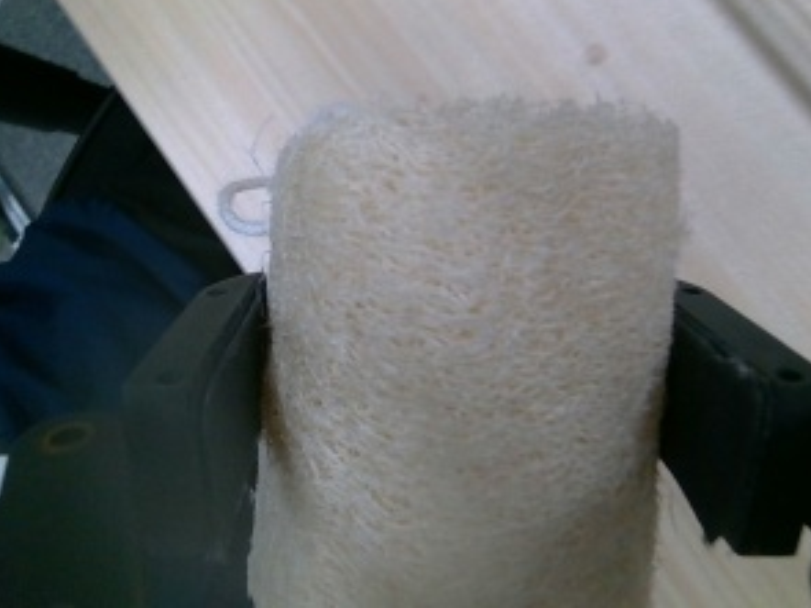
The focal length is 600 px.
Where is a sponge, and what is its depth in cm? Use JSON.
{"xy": [471, 361], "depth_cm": 7.2}
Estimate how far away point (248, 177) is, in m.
0.236
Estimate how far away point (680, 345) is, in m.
0.082
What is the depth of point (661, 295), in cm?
7.8
